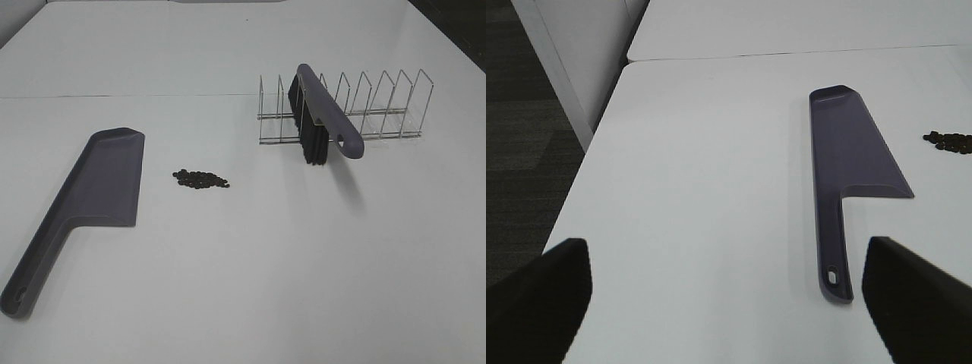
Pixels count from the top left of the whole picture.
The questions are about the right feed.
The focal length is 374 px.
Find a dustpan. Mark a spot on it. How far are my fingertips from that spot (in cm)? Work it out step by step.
Where the fingertips would meet: pixel (727, 263), depth: about 12.1 cm
Dustpan: pixel (850, 151), depth: about 51.2 cm
Ahead = object depth - fingertip depth = 51.2 - 12.1 = 39.1 cm
Right of the fingertips: about 16.8 cm
Down from the fingertips: about -5.0 cm
Total distance = sqrt(ahead^2 + right^2 + down^2) = sqrt(39.1^2 + 16.8^2 + (-5.0)^2) = 42.8 cm
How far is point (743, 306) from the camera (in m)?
0.375
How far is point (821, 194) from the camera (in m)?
0.465
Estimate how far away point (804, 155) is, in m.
0.513
